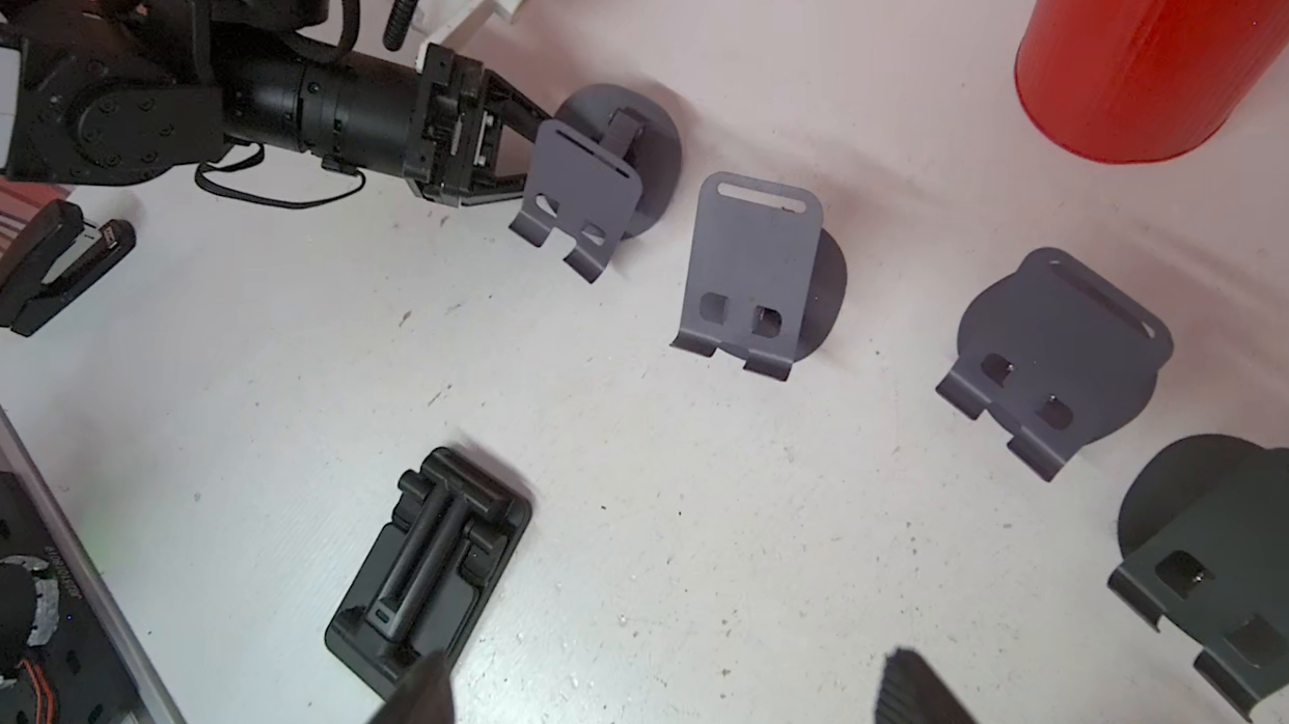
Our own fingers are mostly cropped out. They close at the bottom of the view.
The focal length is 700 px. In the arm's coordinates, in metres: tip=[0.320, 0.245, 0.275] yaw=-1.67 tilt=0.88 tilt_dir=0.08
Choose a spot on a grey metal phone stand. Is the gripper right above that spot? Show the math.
Grey metal phone stand: at (1063, 350)
Where the gripper would land: (791, 633)
Offset right in the image: about 0.119 m
Offset up in the image: about 0.102 m
Image right, in the arm's axes = (cos(yaw), sin(yaw)) = (cos(-1.67), sin(-1.67)) = (-0.099, -0.995)
Image up, in the arm's axes = (-sin(yaw), cos(yaw)) = (0.995, -0.099)
Move = offset right * image right + offset up * image up = 0.119 * (-0.099, -0.995) + 0.102 * (0.995, -0.099) = (0.090, -0.129) m
Target = tip + move = (0.320, 0.245) + (0.090, -0.129) = (0.410, 0.116) m
Length of the move = sqrt(0.090^2 + (-0.129)^2) = 0.157 m
Lined up (within 0.02 m)? 0.157 >= 0.02, so no
